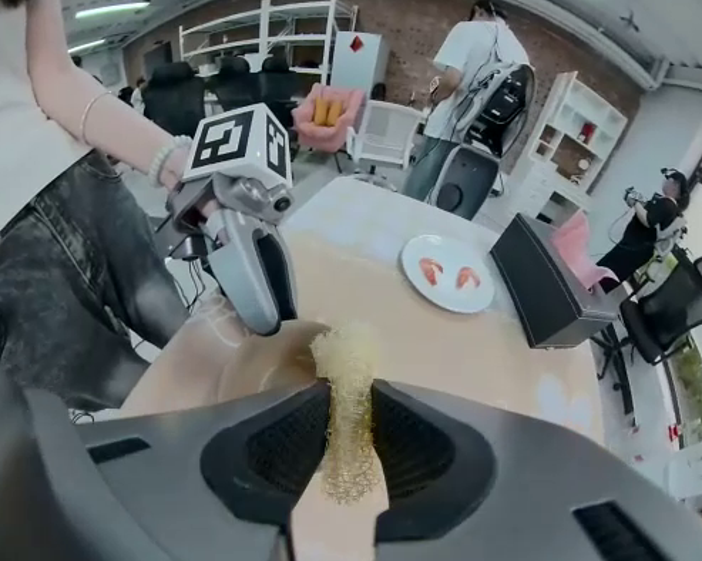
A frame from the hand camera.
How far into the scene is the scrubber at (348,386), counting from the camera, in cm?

Approximately 10.3 centimeters

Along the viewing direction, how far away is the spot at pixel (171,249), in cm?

Approximately 17.3 centimeters

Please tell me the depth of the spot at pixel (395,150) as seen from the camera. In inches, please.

Approximately 66.7 inches

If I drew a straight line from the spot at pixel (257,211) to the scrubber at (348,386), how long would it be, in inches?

Approximately 6.5 inches

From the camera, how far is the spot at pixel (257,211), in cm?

Approximately 18.3 centimeters

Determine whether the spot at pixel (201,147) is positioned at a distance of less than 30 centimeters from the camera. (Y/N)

Y

